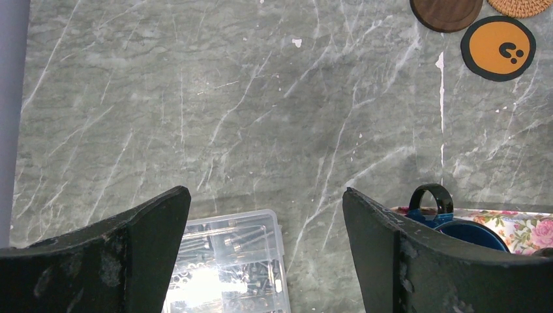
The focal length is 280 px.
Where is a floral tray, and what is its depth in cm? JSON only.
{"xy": [523, 228], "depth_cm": 33.2}
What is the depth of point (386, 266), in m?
0.091
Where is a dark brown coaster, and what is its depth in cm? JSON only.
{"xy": [446, 15], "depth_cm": 34.2}
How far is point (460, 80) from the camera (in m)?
0.343
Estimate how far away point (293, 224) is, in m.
0.330
